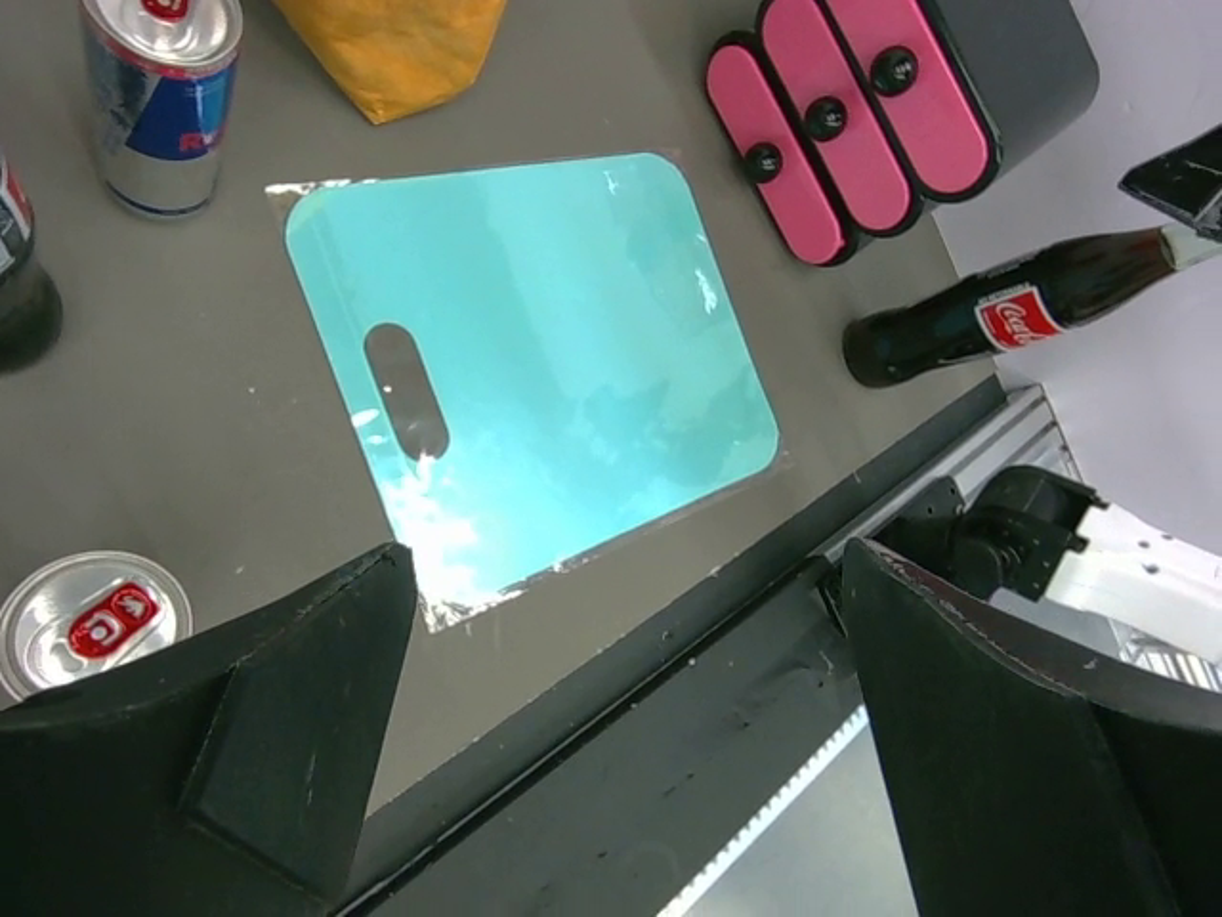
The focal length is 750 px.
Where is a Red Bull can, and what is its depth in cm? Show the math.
Pixel: (163, 96)
Endpoints: (92, 108), (230, 108)
Apparent size = 230 - 92 = 138 px
Physical size: about 5.4 cm
Depth = focal length * physical size / apparent size = 750 * 5.4 / 138 = 29.3 cm
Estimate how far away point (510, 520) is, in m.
0.453
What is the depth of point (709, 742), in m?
0.496
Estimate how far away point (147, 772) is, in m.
0.068
